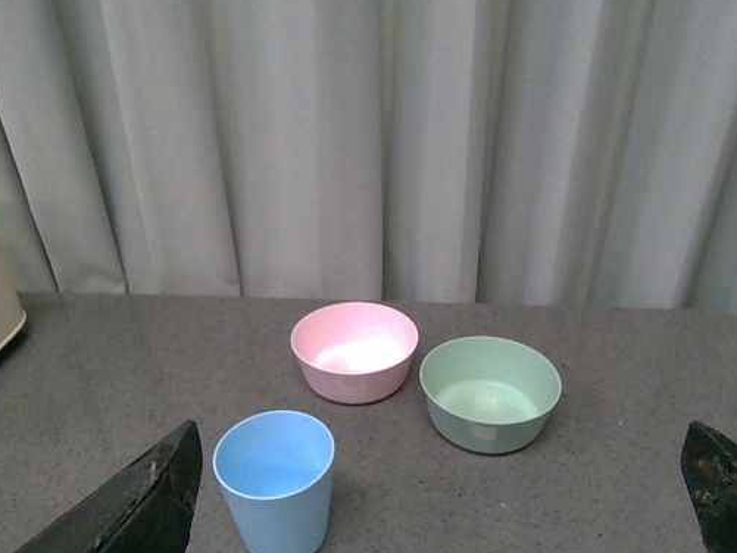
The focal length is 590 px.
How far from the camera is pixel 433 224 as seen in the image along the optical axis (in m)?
0.659

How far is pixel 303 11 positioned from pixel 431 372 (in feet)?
1.142

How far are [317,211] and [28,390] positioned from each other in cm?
33.6

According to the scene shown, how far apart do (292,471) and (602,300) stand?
0.494m

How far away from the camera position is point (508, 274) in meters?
0.713

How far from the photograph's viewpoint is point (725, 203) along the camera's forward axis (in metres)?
0.659

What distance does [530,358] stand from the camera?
0.518 metres

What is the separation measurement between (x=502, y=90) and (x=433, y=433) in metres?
0.362

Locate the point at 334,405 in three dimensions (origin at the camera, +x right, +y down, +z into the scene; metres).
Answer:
(-0.031, 0.118, 0.531)

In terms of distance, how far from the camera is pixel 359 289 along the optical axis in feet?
2.280

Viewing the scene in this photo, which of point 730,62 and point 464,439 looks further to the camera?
point 730,62

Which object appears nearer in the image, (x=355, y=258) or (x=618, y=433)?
(x=618, y=433)

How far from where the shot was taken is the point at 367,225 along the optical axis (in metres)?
0.654

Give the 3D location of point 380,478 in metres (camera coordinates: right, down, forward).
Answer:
(0.009, 0.158, 0.451)

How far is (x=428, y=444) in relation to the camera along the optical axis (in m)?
0.484

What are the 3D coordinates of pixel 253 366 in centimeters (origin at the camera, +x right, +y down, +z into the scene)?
(-11.4, 9.1, 58.4)

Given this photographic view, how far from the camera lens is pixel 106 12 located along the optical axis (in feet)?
1.773

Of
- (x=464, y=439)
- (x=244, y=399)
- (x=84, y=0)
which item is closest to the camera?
(x=464, y=439)

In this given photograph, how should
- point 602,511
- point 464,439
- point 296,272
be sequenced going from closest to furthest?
1. point 602,511
2. point 464,439
3. point 296,272

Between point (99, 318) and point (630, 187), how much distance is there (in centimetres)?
62.4

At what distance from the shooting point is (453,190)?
63.2cm

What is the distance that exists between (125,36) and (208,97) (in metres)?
0.089
